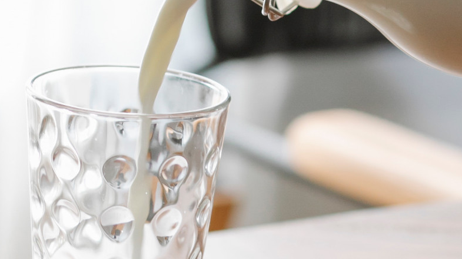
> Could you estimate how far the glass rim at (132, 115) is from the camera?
40.6 centimetres
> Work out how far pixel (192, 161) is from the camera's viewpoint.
42.8 centimetres
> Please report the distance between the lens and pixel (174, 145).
42.0 centimetres
